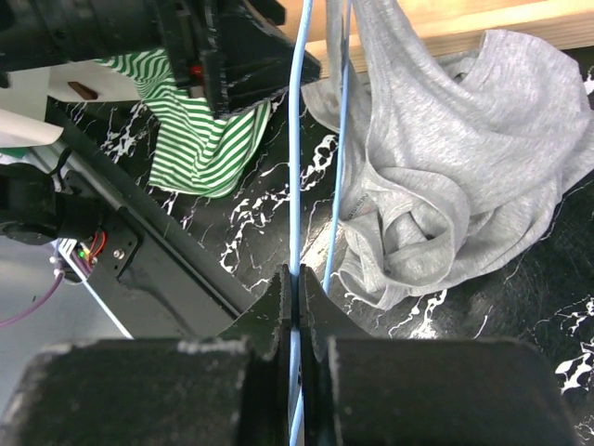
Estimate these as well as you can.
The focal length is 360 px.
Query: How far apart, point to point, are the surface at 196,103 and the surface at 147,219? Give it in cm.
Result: roughly 18.1 cm
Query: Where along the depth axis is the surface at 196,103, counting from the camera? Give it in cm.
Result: roughly 43.1 cm
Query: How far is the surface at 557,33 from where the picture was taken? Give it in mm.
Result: roughly 311 mm
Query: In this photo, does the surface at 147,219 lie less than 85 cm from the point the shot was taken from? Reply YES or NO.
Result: YES
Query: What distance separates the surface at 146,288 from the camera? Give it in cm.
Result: roughly 48.4 cm
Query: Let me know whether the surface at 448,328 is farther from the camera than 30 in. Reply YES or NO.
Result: NO
